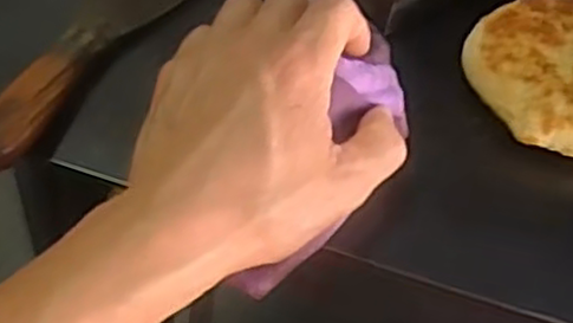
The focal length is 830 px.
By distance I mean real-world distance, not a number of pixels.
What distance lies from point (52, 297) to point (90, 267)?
0.058 feet

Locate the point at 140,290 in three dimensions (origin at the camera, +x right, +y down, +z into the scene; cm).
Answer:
(-5.4, 4.8, 30.7)

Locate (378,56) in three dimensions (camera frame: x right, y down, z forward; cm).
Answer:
(4.5, -5.2, 41.1)

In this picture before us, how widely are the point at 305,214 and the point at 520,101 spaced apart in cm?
13.2

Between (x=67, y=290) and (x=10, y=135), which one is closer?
(x=67, y=290)

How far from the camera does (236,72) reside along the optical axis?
350mm

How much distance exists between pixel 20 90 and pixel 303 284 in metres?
0.623

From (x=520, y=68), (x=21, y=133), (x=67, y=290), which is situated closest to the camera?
(x=67, y=290)

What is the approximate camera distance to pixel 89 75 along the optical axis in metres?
0.406

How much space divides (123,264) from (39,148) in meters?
0.098

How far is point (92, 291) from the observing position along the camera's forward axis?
0.304 meters

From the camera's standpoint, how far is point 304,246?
357 mm

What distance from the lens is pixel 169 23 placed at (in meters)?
0.451

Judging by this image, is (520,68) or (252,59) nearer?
(252,59)

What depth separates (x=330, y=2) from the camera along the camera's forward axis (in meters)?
0.368

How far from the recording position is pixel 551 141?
0.401 m

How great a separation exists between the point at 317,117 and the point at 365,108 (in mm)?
46

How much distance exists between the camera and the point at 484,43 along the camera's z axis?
0.426 metres

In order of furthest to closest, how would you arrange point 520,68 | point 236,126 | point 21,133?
point 520,68, point 21,133, point 236,126

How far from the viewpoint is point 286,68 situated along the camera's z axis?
1.124 ft

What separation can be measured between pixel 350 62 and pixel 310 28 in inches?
1.45

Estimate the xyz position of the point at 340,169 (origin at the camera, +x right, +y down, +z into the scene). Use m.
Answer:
(0.023, 0.003, 0.352)
